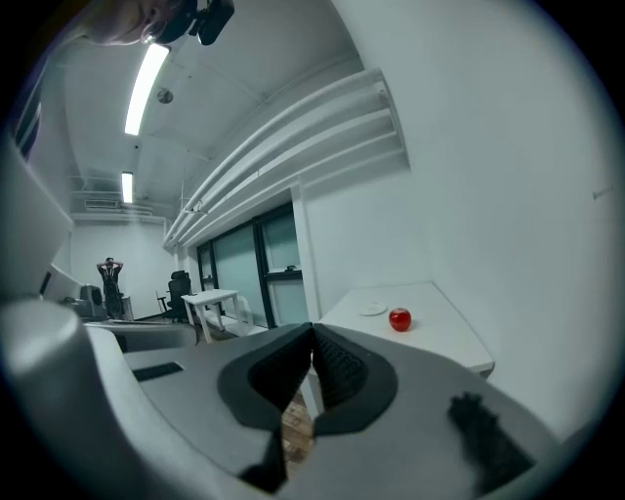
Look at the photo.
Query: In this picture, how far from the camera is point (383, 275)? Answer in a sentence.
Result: Seen from the camera, point (383, 275) lies at a depth of 1013 millimetres.
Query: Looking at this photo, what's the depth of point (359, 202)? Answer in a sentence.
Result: The photo places point (359, 202) at a depth of 1084 millimetres.
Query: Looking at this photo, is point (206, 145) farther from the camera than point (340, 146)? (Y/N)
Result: Y
